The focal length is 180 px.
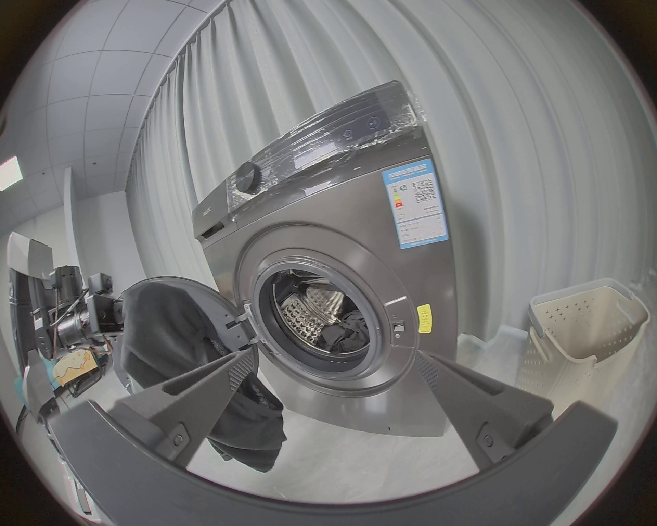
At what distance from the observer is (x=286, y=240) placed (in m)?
0.326

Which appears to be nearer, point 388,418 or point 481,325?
point 388,418

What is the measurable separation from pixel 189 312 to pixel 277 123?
0.919 metres

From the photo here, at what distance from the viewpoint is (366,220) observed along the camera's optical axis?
0.815ft

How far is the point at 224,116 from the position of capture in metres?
0.748

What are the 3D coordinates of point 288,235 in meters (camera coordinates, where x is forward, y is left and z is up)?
(0.318, 0.072, 0.050)

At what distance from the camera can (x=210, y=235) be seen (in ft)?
1.403

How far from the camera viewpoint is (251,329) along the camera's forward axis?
18.15 inches

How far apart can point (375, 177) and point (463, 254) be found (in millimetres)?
594

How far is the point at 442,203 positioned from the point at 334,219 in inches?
6.06

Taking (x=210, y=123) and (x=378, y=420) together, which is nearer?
(x=378, y=420)

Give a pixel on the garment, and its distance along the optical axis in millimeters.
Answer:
(178, 336), 307 millimeters

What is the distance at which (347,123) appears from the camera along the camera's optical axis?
0.209m

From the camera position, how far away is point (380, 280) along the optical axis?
0.909ft

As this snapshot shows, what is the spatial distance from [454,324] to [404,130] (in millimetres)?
289

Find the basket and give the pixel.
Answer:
(588, 329)

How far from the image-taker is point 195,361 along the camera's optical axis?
31.0 centimetres

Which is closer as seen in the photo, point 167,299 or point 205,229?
point 167,299

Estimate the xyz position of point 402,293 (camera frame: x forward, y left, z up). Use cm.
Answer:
(26.7, -11.6, -4.8)
